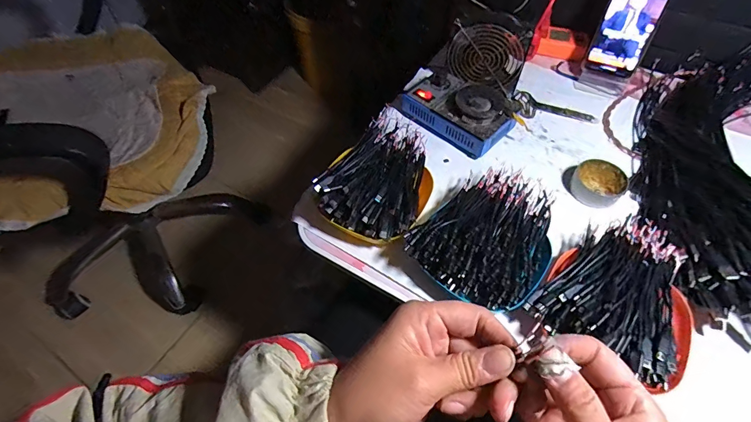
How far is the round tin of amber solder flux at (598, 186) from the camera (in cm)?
51.6
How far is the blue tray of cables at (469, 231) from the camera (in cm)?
44.8
